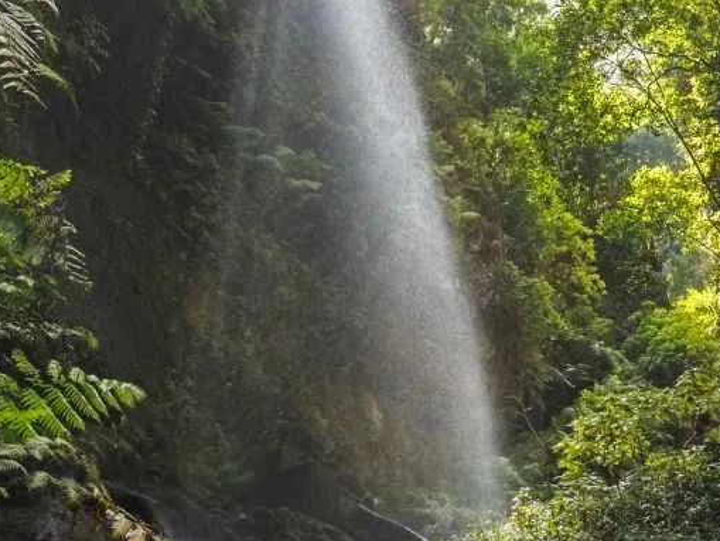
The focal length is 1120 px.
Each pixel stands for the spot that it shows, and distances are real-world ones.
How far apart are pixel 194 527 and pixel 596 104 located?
11767 mm

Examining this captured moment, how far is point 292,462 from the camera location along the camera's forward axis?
12.9 metres

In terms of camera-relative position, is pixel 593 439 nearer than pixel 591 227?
Yes

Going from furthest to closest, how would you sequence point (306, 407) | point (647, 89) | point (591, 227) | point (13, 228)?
1. point (591, 227)
2. point (647, 89)
3. point (306, 407)
4. point (13, 228)

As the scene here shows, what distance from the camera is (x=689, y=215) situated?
21187mm

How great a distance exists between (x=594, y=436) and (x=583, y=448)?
0.16 metres

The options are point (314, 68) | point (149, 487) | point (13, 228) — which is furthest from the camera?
point (314, 68)

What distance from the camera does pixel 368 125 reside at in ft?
53.9

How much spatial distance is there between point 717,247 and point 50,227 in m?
15.2

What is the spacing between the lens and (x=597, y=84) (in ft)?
62.1

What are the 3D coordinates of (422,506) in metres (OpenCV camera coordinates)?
(0.77, 2.84, 13.79)

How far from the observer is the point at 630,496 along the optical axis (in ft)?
27.1

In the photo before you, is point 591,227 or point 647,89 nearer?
point 647,89

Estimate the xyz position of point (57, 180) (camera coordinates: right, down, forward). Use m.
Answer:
(-1.82, -0.55, 7.03)

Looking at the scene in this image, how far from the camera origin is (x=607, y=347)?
2231cm

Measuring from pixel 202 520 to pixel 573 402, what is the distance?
411 inches

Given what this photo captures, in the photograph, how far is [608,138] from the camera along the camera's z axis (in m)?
19.7

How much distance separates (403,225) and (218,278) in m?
3.74

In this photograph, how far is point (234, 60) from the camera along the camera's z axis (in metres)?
14.4

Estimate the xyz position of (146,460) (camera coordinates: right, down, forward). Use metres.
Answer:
(-1.98, 1.77, 10.98)

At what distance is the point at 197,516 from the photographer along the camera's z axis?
10.7 meters

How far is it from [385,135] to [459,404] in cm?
408

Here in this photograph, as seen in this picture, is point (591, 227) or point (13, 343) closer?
point (13, 343)
